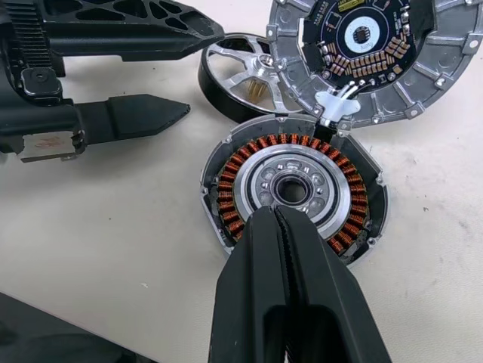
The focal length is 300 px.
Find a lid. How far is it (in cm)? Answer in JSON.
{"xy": [363, 63], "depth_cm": 14.6}
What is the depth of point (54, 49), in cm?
11.6
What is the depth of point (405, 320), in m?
0.142
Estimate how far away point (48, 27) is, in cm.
10.9
